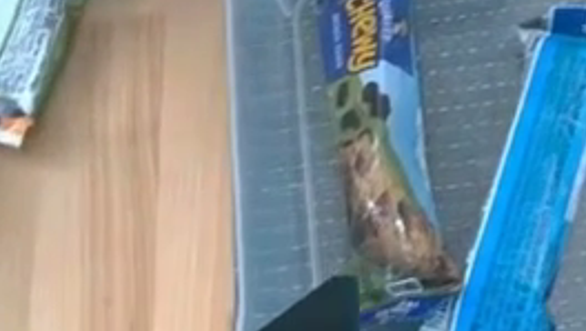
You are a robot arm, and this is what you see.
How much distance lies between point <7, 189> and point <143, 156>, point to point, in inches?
2.0in.
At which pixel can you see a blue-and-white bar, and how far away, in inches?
<533, 212>, 7.7in
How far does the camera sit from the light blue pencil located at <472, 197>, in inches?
Can't see any light blue pencil.
